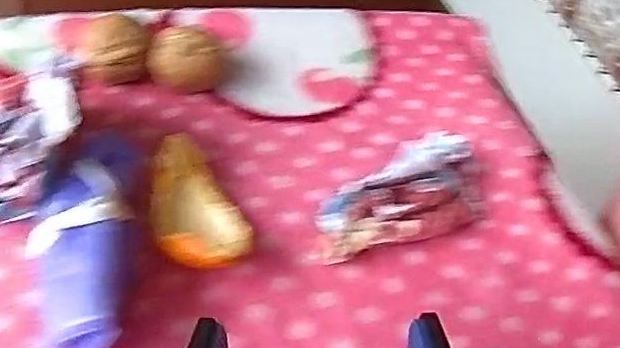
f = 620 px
Question: With the gripper camera view in mind, would the crumpled wrapper located at (397, 190) be wider than 0.07 meters?
a. No
b. Yes
Answer: a

Question: is the crumpled wrapper located at (397, 190) down or up from the purple wrapper located at (87, 260) in the frame
a. down
b. up
Answer: b

Question: Across the image, toward the purple wrapper located at (87, 260), which way does the crumpled wrapper located at (397, 190) need to go? Left or right?
a. left
b. right
Answer: a

Question: For a robot that picked up the crumpled wrapper located at (397, 190), which way would it carry it to reach the orange-yellow scrap, left or right in the frame?
a. right
b. left
Answer: b

